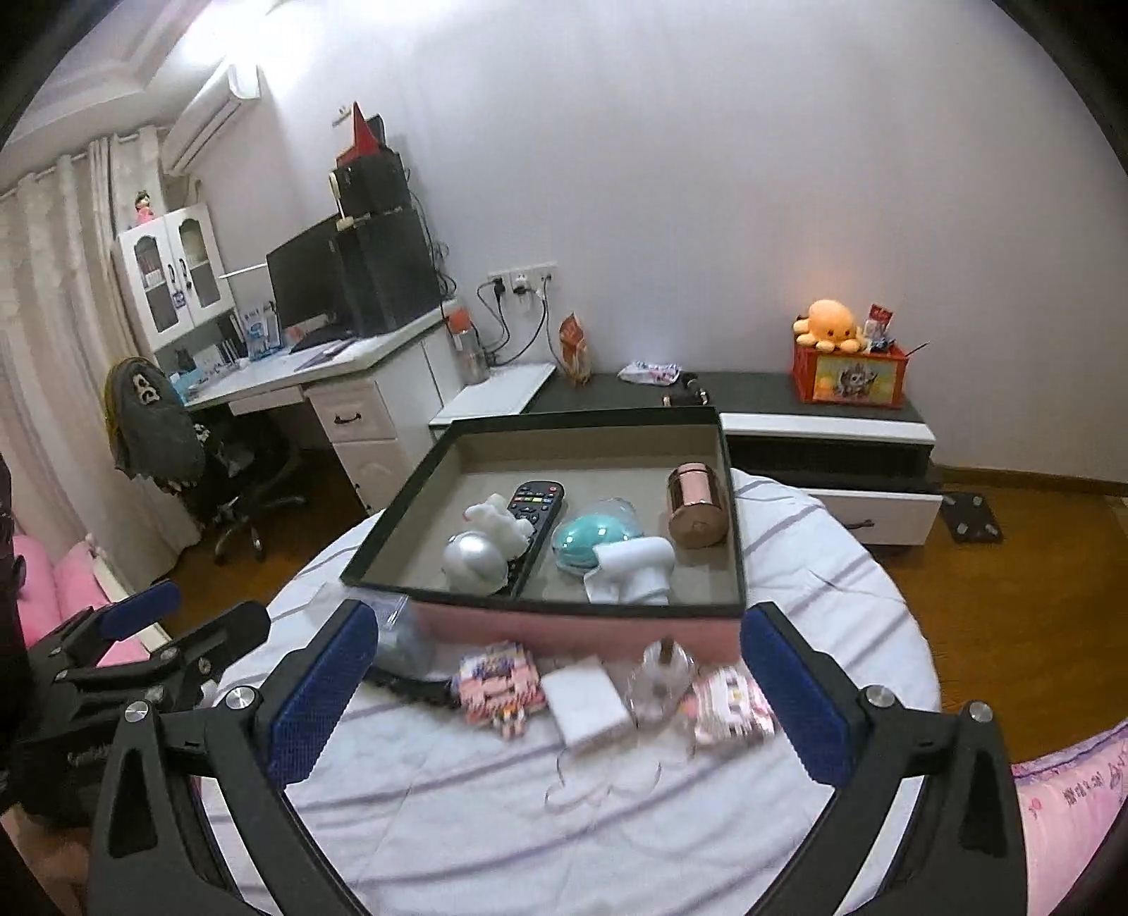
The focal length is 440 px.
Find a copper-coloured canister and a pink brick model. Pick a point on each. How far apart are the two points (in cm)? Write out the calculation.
Copper-coloured canister: pixel (696, 506), depth ≈ 30.1 cm
Pink brick model: pixel (499, 688), depth ≈ 23.8 cm
Difference in the image plane ≈ 17.2 cm
Depth difference = 30.1 - 23.8 = 6.3 cm
Total distance = sqrt(difference in the image plane^2 + depth difference^2) = sqrt(17.2^2 + 6.3^2) = 18.3 cm
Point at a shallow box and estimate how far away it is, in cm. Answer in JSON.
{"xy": [579, 621], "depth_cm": 24.3}
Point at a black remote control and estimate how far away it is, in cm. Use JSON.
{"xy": [536, 502], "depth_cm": 38.6}
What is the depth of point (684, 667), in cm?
20.4
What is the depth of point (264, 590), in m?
1.441
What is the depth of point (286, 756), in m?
0.058
